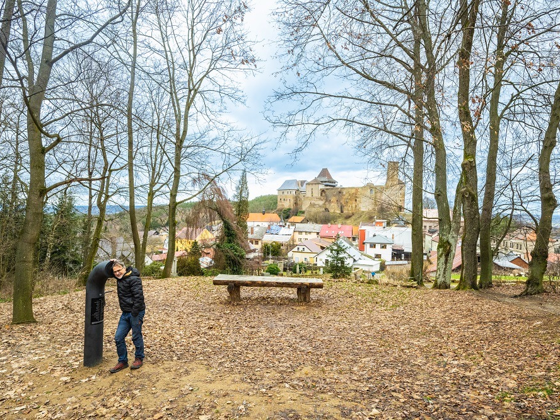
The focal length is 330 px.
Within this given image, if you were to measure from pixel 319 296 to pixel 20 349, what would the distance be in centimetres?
629

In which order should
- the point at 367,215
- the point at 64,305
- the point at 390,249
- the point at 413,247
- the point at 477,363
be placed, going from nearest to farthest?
the point at 477,363
the point at 64,305
the point at 413,247
the point at 390,249
the point at 367,215

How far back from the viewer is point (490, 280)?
34.8 feet

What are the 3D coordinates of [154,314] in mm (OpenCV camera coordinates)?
(-2615, 2180, 6869)

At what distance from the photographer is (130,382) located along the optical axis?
12.1 feet

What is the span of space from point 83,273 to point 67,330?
7.79 m

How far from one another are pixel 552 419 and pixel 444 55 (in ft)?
12.7

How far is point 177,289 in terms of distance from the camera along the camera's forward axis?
9805 mm

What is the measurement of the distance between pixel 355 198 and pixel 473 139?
72286mm

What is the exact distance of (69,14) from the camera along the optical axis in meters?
3.89

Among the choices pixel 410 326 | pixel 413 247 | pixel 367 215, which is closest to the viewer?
pixel 410 326

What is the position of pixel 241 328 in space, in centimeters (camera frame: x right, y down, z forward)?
(-71, 216, 603)

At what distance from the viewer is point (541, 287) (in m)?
8.77

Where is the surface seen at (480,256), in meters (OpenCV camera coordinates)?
(6.39, 1.48, 10.87)

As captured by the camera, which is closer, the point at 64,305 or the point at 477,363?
the point at 477,363

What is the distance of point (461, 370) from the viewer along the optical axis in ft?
13.0

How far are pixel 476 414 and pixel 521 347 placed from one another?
212 cm

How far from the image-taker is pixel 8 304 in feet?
26.5

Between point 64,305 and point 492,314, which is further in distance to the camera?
point 64,305

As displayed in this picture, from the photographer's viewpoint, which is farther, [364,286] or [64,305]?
[364,286]

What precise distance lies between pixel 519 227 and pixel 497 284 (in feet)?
6.56

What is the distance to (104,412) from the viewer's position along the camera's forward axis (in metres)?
3.10

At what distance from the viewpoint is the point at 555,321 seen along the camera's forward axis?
560 cm
